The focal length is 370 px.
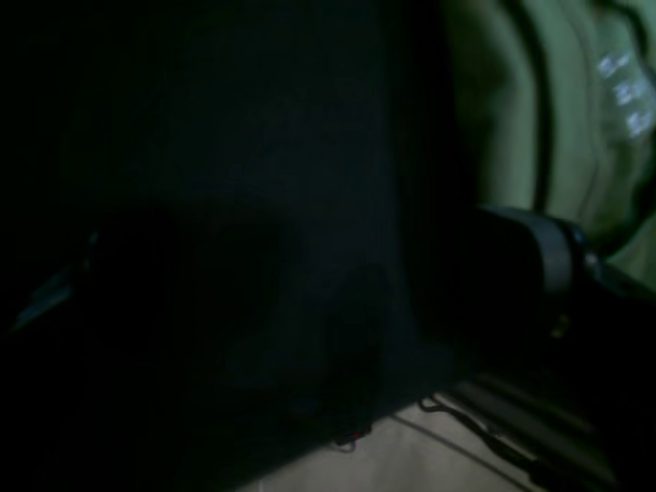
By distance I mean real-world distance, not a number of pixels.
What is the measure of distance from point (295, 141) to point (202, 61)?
0.130 feet

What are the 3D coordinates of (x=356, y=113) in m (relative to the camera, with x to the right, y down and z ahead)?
(0.011, -0.051, 0.143)

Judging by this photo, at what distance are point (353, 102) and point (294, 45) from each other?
29 millimetres

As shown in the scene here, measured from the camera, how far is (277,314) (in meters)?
0.137

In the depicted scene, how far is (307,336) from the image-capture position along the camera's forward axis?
141 mm

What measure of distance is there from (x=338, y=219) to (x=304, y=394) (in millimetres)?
69

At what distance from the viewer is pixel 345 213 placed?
0.143 m

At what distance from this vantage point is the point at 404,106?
0.490ft

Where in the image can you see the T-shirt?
(575,130)

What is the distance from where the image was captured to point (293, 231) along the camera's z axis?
0.137 metres

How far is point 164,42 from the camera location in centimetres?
12.0

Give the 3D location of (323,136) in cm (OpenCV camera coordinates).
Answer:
(-0.2, -4.1, 13.9)

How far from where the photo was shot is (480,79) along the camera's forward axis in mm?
149

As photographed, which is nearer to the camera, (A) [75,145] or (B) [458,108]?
(A) [75,145]

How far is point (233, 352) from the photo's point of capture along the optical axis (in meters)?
0.133
